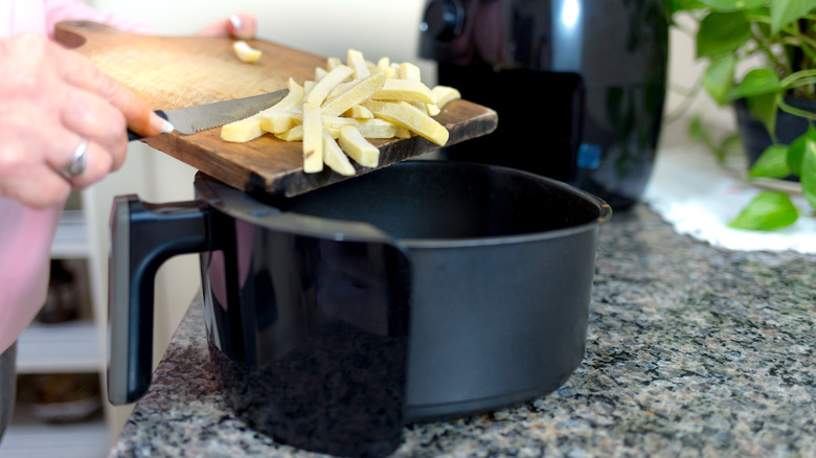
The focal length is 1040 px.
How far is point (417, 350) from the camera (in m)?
0.574
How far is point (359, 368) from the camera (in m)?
0.564
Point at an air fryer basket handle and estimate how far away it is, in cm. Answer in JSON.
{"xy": [137, 282], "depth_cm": 57.8}
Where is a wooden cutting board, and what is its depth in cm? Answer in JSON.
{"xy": [238, 78], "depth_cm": 77.8}
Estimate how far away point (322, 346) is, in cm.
56.3
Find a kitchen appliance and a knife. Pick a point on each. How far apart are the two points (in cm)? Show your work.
Kitchen appliance: at (367, 295), depth ≈ 55.5 cm
Knife: at (216, 112), depth ≈ 67.4 cm
Offset in the image plane ≈ 15.1 cm
Depth offset = 67.4 - 55.5 = 11.9 cm
Distance = √(offset in the image plane² + depth offset²) = √(15.1² + 11.9²) = 19.2 cm
